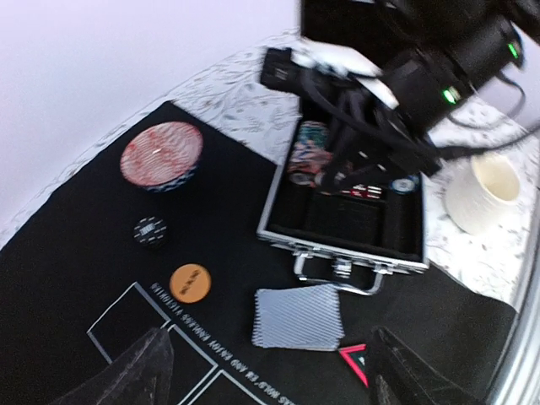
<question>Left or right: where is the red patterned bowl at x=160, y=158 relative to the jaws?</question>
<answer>Left</answer>
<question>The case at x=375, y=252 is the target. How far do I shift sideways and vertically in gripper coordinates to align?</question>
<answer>Right: 12.1 cm, down: 9.9 cm</answer>
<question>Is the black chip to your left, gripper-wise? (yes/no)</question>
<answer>Yes</answer>
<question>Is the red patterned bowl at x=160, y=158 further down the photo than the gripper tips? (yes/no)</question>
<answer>No</answer>
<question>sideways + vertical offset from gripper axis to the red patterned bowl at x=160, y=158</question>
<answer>Left: 16.7 cm, down: 3.7 cm</answer>
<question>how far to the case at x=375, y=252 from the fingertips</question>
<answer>24.4 cm</answer>
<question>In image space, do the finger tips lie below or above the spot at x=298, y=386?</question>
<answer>Above</answer>
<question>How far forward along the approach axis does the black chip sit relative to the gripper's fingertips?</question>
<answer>23.8 cm</answer>
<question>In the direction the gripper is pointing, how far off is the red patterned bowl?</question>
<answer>34.4 cm</answer>
